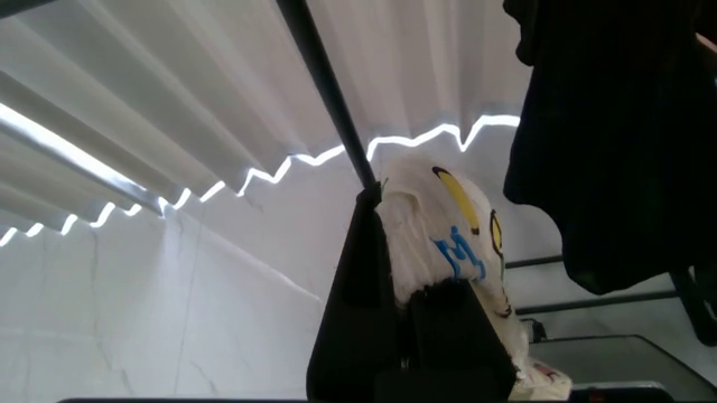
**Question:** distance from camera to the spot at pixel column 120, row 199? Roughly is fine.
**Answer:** 1.6 metres.

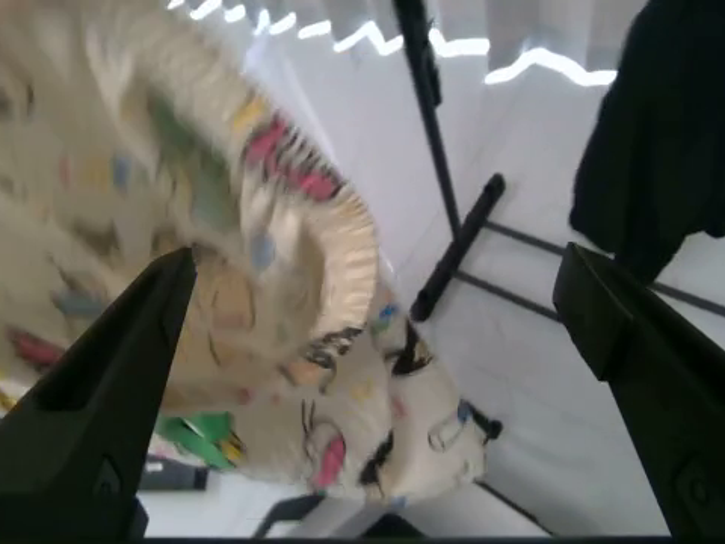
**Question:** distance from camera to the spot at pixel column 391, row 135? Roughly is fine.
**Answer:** 1.4 metres.

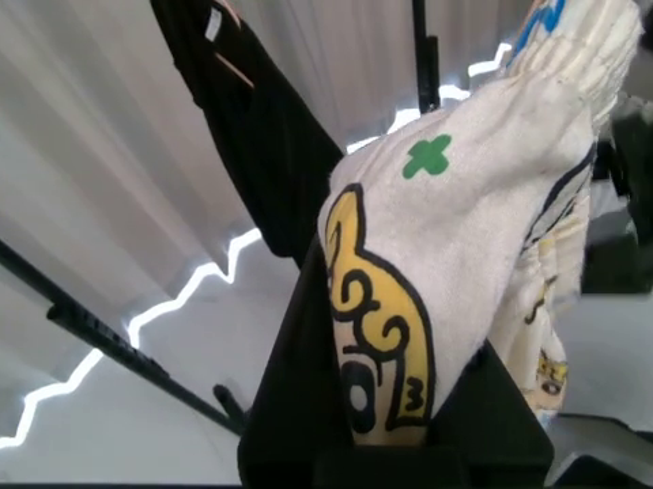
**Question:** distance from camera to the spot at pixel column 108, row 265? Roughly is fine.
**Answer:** 1.3 metres.

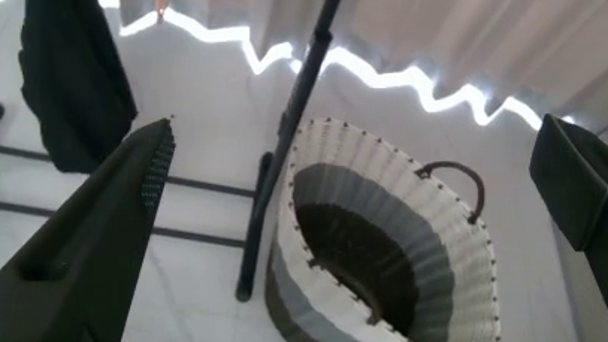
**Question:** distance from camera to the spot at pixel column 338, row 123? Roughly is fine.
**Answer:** 1.0 metres.

